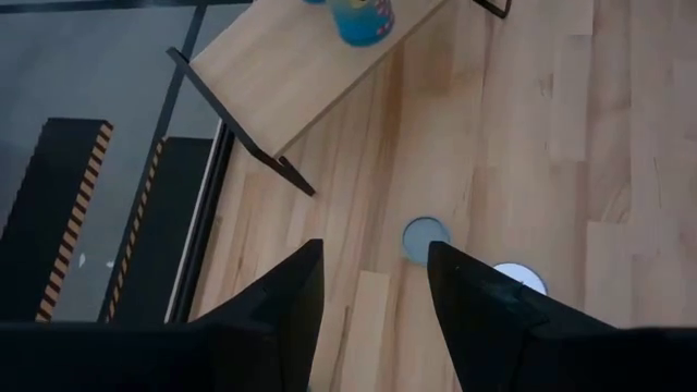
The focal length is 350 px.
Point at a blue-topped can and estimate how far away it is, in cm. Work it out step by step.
Position in the image: (364, 16)
Opposite edges: (335, 22), (393, 22)
Size in the image = 393 - 335 = 58 px
Actual size ≈ 6.4 cm
Depth = focal length × actual size / size in the image = 350 × 6.4 / 58 = 38.6 cm
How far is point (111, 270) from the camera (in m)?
1.560
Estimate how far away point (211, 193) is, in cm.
56.1
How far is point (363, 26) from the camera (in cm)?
37.4
